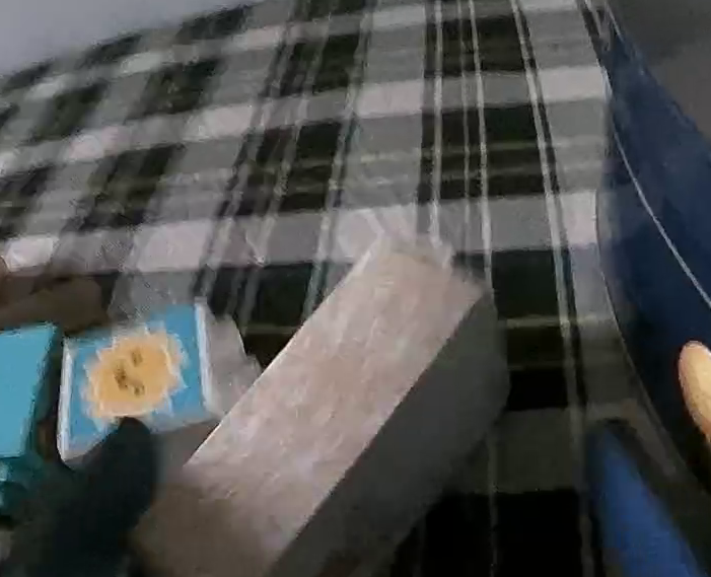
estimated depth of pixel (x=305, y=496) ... 3.9 in
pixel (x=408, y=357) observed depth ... 4.3 in
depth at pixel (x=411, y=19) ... 10.4 in
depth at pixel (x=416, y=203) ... 7.4 in
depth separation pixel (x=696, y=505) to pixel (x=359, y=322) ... 1.6 in
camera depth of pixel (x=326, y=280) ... 6.9 in
